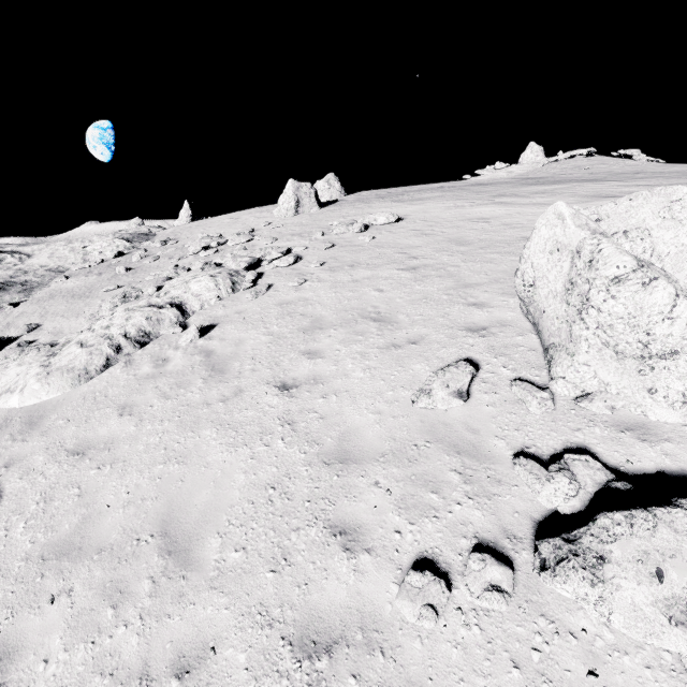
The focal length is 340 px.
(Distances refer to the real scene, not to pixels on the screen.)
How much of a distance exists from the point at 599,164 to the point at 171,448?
41.9m

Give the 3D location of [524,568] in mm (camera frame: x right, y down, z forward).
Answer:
(1956, 2432, 3715)

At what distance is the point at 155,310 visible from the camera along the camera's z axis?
10750 mm

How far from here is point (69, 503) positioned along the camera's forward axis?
5.62 m

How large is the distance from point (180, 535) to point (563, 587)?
463 cm

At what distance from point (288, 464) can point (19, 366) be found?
9.56m

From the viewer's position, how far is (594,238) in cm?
497

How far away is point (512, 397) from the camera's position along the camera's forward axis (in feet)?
18.7

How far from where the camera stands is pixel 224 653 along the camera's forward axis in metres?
3.60

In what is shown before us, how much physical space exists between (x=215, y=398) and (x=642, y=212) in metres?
9.78

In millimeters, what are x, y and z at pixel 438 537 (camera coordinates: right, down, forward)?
(1143, 2331, 4133)

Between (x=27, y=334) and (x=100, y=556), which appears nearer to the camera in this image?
(x=100, y=556)

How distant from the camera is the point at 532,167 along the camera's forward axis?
43500 millimetres

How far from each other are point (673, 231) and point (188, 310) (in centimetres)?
1259

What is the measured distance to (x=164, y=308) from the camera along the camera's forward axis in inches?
428

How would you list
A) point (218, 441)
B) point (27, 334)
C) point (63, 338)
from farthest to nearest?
1. point (27, 334)
2. point (63, 338)
3. point (218, 441)

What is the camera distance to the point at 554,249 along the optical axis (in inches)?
221

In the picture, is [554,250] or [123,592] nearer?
[123,592]

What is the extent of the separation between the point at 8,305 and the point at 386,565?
2047 cm

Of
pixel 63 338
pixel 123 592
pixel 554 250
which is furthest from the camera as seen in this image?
pixel 63 338

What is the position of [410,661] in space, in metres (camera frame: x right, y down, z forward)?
(0.64, 3.04, 3.28)

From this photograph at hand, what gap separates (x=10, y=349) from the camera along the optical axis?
430 inches

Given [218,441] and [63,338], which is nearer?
[218,441]
